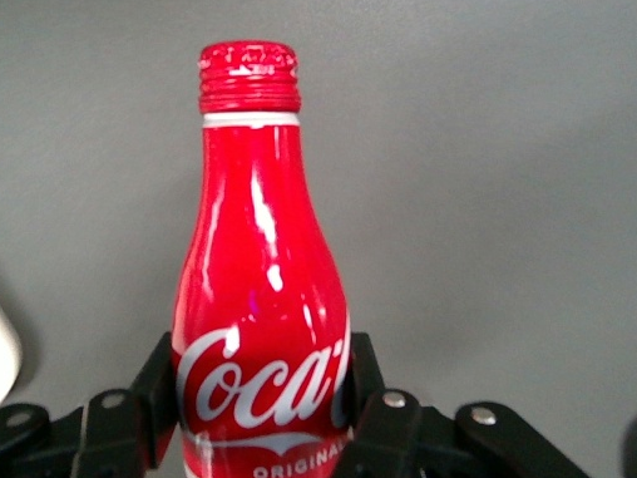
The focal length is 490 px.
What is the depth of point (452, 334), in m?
0.314
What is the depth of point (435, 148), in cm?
29.4
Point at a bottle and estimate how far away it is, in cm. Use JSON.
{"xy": [261, 314], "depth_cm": 11.8}
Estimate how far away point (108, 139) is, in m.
0.281
